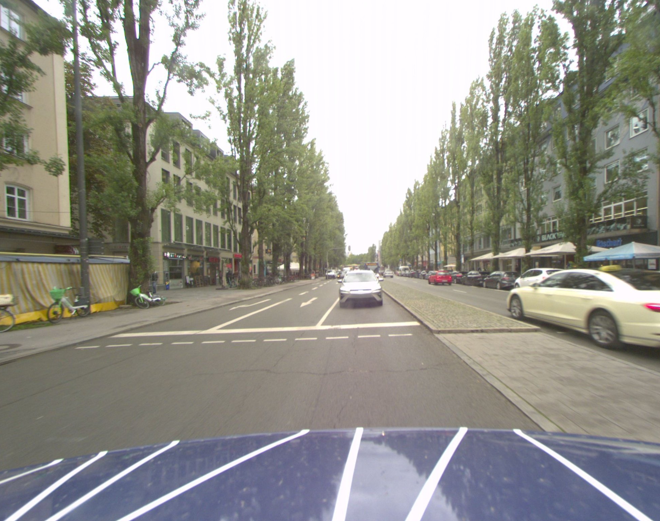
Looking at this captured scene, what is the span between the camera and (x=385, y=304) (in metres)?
13.9

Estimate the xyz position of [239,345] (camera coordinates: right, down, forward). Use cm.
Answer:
(-207, 201, 736)

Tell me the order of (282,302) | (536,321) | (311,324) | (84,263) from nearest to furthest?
(536,321) < (311,324) < (84,263) < (282,302)

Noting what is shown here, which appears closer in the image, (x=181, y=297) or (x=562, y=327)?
(x=562, y=327)

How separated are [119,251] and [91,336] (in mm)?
22158

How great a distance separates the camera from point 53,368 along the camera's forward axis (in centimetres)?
640

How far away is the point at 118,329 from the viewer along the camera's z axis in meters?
10.3

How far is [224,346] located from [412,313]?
5868 mm

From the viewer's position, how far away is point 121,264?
616 inches

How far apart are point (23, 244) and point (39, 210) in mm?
2150

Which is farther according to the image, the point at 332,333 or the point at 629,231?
the point at 629,231

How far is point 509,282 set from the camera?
20999 millimetres

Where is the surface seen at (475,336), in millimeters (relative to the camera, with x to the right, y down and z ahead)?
(3269, 1712, 6485)

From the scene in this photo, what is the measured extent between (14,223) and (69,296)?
8.09 m

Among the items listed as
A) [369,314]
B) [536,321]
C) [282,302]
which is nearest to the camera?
[536,321]

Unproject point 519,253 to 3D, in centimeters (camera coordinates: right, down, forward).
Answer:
(1882, -67, 2866)

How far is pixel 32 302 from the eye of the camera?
11215 mm

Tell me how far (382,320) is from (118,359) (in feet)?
21.8

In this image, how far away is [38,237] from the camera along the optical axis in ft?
55.2

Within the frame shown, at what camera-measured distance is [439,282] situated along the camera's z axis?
27.9 m

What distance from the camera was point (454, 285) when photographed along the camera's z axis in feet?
92.2

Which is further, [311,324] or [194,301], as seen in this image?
[194,301]

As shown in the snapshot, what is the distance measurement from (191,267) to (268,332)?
3439 centimetres
